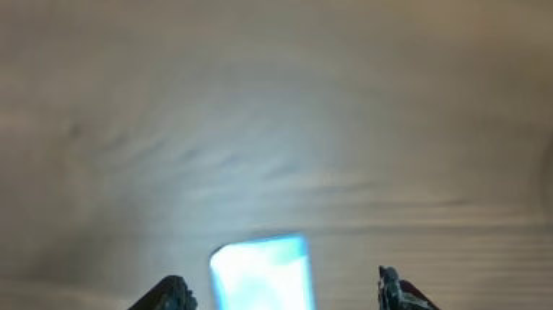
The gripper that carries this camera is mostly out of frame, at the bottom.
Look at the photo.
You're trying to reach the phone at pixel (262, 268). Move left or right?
left

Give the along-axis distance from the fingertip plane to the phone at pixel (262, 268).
0.223 m

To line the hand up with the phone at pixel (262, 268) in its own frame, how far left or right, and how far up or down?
0.023 m to the left and 0.194 m down

